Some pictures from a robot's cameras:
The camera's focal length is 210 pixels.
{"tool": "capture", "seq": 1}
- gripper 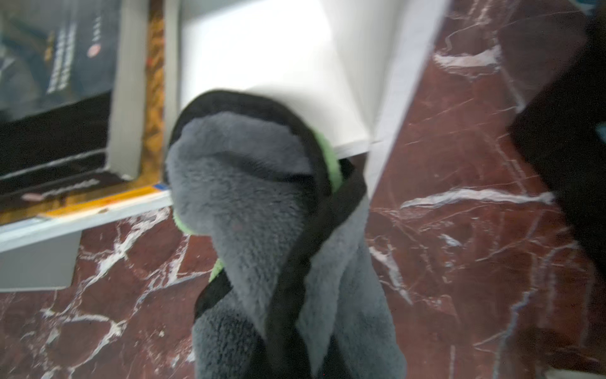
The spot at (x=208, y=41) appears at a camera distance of 13 cm.
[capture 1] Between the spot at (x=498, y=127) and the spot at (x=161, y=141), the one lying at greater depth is the spot at (x=498, y=127).
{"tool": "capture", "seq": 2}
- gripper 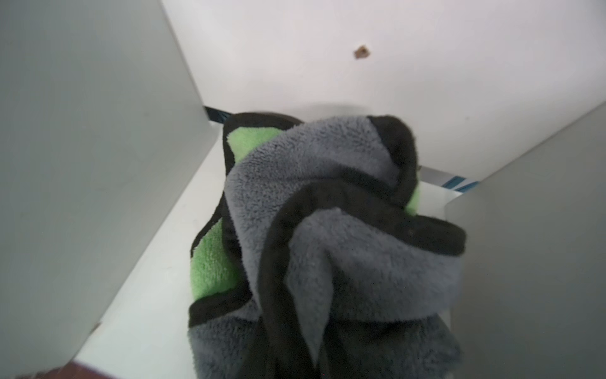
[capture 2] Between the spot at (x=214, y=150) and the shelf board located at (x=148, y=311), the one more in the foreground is the shelf board located at (x=148, y=311).
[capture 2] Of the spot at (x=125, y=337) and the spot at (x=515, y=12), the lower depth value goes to the spot at (x=515, y=12).
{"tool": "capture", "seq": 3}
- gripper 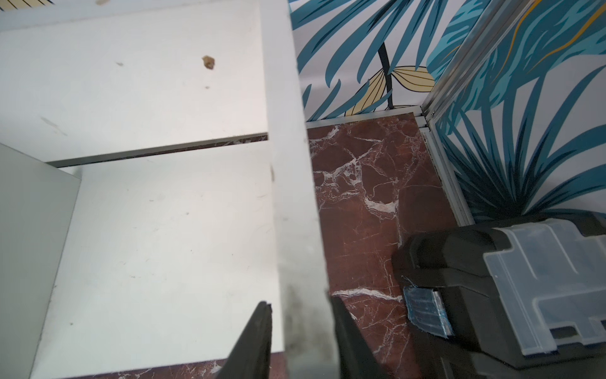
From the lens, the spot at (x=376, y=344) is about 35 cm away.
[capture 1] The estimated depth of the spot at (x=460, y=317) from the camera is 16 cm.
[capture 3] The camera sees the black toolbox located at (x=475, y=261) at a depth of 22 cm.
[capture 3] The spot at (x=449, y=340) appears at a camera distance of 23 cm.
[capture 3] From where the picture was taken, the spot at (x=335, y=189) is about 44 cm away.
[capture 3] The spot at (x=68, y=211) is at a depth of 17 cm.
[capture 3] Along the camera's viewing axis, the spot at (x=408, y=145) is 47 cm out.
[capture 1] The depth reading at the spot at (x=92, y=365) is 20 cm.
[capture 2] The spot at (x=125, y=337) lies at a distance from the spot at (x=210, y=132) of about 12 cm.
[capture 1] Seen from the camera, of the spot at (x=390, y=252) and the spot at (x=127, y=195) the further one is the spot at (x=390, y=252).
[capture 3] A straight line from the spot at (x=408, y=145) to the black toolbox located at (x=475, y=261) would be 30 cm long.
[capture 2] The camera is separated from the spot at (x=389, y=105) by 10 cm.
